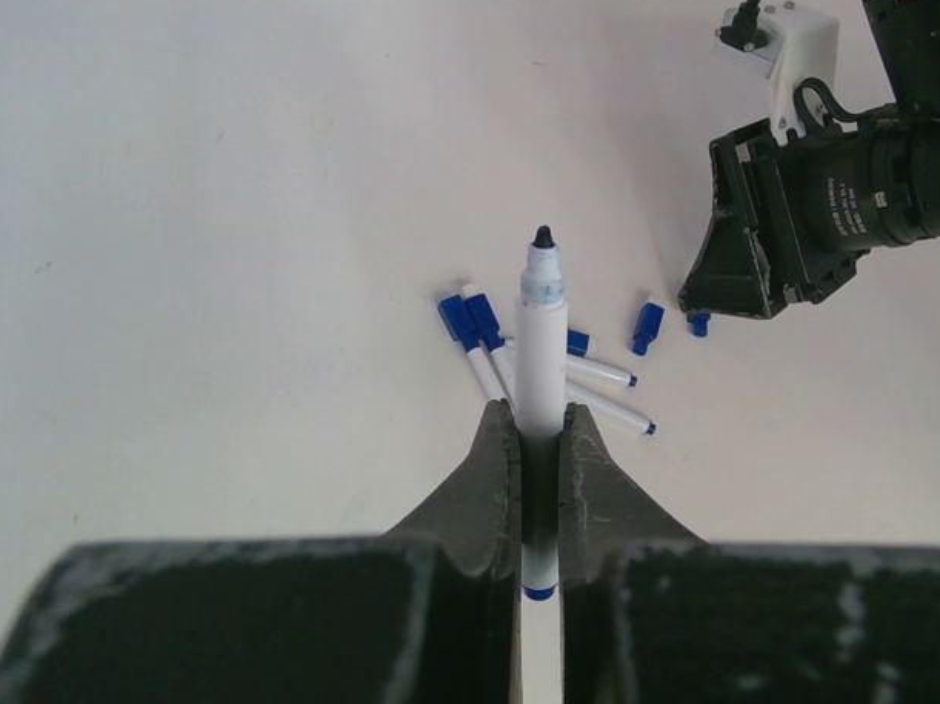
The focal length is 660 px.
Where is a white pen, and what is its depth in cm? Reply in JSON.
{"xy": [542, 312], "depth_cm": 11.0}
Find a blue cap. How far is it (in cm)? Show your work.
Pixel: (651, 312)
Edges: (640, 354), (654, 303)
Apparent span = √((654 - 640)² + (354 - 303)²) = 53 px
True span ≈ 3.3 cm
Distance from the camera = focal length · true span / apparent span = 660 · 3.3 / 53 = 41.1 cm
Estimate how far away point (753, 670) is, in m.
0.031
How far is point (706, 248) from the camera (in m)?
0.388
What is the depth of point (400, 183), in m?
0.406
